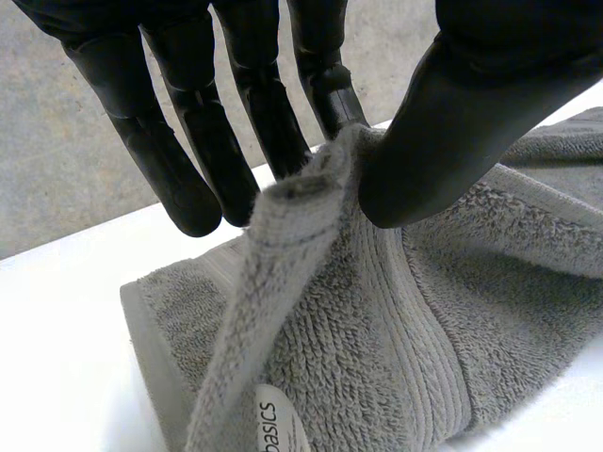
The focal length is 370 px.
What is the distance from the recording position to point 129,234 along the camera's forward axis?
1.701 feet

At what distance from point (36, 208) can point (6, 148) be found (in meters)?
0.087

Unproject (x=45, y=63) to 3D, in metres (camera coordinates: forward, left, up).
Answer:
(0.482, 0.338, 0.218)

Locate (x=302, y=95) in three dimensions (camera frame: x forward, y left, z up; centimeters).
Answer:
(68.0, -0.1, 24.6)

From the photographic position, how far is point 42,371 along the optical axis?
0.319 meters

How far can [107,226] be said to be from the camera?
555mm

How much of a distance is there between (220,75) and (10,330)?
450mm

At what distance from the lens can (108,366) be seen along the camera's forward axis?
31.0 centimetres

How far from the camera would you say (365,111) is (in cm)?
75.9

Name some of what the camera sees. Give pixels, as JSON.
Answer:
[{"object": "towel", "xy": [377, 358]}]

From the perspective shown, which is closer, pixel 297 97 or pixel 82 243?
pixel 82 243

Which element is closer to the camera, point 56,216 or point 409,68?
point 56,216

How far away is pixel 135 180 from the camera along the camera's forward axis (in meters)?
0.576

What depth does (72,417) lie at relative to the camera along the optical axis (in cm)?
27.4

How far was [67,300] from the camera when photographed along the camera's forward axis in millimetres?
406

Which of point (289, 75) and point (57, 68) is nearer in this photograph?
point (57, 68)

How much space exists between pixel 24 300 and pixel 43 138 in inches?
8.90

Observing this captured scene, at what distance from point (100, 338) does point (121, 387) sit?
7.4cm
